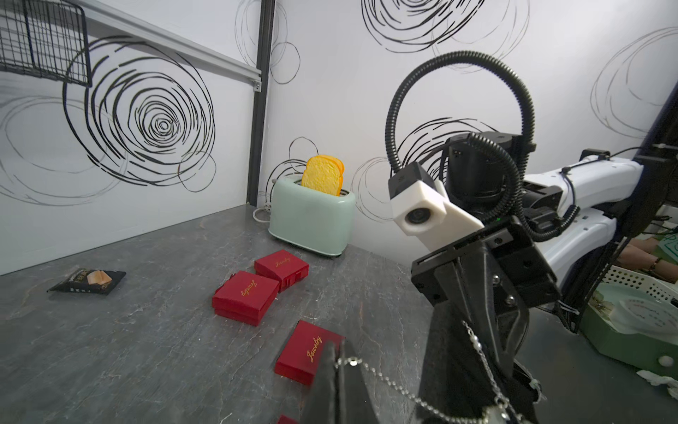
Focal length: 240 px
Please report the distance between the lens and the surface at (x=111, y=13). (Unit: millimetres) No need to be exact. About 429 millimeters.
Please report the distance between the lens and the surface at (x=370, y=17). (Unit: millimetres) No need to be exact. About 639 millimeters.
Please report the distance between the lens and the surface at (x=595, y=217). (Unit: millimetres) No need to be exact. About 373 millimeters.
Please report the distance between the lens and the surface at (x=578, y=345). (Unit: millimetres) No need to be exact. About 524 millimeters.
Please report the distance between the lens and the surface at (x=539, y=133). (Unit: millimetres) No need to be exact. About 557 millimeters.
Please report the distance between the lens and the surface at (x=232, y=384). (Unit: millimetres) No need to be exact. About 314 millimeters.
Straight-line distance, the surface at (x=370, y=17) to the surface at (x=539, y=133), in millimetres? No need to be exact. About 507 millimeters.
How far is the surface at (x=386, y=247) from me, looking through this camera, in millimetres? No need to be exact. About 772 millimeters.
